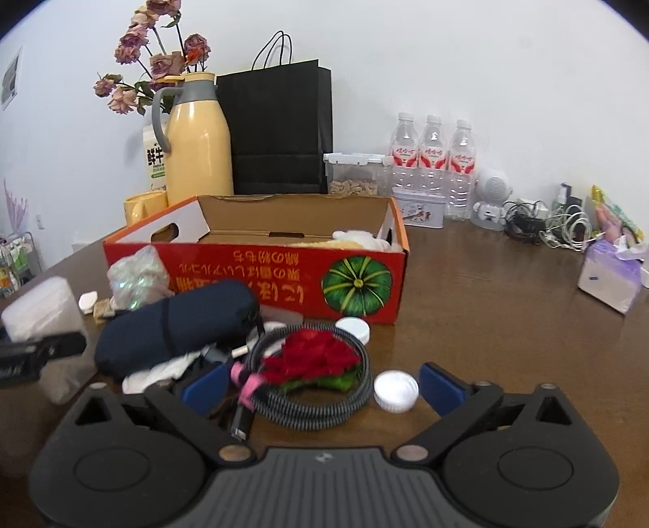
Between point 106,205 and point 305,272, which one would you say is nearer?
point 305,272

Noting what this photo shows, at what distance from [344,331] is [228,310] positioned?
0.086m

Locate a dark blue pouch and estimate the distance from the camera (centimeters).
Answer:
(175, 325), 19.6 centimeters

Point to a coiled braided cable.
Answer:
(321, 410)

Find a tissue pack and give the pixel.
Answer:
[609,276]

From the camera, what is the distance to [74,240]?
102.2 cm

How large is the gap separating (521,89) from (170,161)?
2.498 ft

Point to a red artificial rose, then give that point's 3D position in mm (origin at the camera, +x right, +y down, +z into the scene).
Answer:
(314, 358), at (-7, 39, 181)

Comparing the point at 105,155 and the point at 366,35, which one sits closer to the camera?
the point at 366,35

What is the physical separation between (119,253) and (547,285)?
0.551m

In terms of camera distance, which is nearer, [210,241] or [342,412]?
[342,412]

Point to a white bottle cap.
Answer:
(396,390)

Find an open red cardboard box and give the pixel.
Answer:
(260, 280)

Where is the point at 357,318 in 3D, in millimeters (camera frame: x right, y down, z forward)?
(27, 21, 258)

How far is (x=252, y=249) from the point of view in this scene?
24.9 cm

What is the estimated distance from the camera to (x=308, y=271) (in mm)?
253

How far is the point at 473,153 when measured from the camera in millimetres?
530

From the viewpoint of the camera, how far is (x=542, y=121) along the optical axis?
475 mm

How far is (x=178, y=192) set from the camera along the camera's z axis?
50.1cm

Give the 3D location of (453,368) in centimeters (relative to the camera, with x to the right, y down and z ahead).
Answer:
(10.1, 5.9, 21.8)

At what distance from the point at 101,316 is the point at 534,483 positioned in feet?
1.160

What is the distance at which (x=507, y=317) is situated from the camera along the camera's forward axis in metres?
0.280

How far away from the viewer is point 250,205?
46.4cm
